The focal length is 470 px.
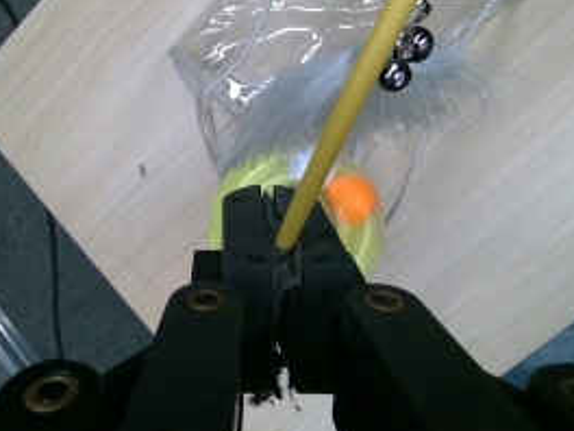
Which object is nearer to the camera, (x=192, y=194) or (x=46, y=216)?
(x=192, y=194)

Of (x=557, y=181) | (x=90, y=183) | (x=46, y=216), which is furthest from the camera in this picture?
(x=46, y=216)

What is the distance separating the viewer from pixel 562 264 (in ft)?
1.512

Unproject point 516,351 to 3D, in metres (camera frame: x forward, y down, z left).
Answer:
(0.470, 0.126, -0.210)

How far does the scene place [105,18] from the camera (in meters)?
0.476

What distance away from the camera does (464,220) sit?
465mm

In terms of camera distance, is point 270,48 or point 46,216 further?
point 46,216

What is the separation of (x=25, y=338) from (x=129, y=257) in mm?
921

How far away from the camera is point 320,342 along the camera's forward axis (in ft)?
0.288

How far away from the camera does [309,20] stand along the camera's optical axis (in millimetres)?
461

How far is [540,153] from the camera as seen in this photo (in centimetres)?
45.5

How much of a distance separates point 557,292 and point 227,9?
1.345ft

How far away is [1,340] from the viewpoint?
119.3 centimetres

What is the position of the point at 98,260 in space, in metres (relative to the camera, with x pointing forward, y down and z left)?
(0.497, 0.049, 0.206)

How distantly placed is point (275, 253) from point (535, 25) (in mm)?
453

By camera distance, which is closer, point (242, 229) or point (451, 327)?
point (242, 229)

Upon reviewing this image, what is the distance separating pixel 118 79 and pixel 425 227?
0.345 meters

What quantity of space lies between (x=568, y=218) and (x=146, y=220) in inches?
15.79

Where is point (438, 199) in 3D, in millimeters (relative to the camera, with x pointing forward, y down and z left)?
(465, -16, -140)

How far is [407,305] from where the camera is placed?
0.077m

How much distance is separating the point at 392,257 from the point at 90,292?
3.062ft

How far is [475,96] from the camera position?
0.455 meters

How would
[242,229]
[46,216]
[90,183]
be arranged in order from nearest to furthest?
[242,229] < [90,183] < [46,216]
